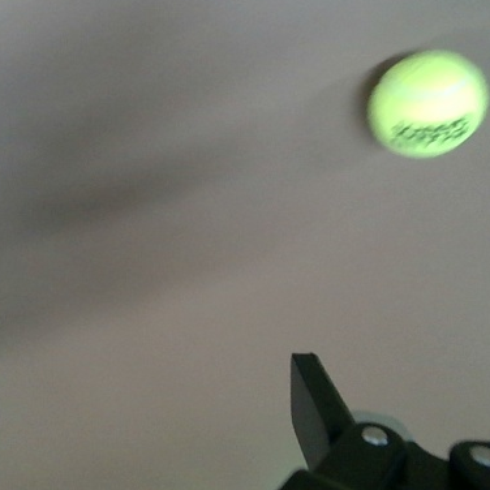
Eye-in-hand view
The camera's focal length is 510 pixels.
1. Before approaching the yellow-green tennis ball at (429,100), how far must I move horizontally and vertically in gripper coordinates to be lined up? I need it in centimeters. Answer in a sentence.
The alignment correction needed for the yellow-green tennis ball at (429,100) in the gripper's own frame is 17.0 cm right and 9.2 cm up.
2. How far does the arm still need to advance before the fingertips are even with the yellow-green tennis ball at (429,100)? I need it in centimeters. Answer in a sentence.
Along the tool axis, the yellow-green tennis ball at (429,100) sits beyond the tool tip by 15.9 cm.
